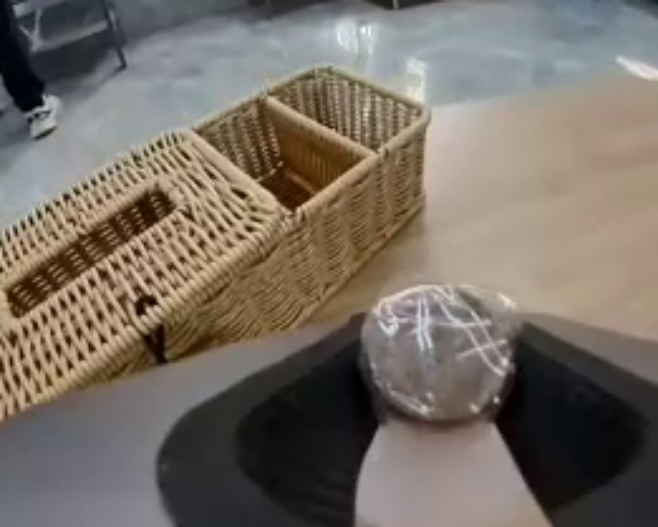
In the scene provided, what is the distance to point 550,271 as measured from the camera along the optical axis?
275mm

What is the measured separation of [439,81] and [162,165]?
1.334 metres

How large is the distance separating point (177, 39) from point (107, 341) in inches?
84.73

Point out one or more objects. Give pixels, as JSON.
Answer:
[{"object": "small container", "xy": [439, 346]}]

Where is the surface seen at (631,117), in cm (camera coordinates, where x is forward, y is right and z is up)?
(34.7, 37.0, 15.8)

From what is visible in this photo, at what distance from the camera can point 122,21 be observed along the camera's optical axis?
72.55 inches

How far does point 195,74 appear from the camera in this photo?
1537 mm

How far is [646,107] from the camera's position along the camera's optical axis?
1.155 ft

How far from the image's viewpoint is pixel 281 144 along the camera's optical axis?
12.26 inches

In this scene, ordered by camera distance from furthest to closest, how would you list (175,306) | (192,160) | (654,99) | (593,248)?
(654,99) → (593,248) → (192,160) → (175,306)

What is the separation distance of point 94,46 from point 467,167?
2.200m

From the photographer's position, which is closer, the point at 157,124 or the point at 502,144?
the point at 502,144

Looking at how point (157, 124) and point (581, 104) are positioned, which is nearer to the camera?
point (581, 104)

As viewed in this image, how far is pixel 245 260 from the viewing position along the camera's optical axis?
20.4 cm

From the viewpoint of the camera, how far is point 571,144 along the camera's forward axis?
341 millimetres

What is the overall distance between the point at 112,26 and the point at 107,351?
6.530 feet

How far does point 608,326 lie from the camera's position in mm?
240

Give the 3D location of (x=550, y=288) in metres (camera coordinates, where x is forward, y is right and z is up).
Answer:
(0.267, 0.165, -0.028)
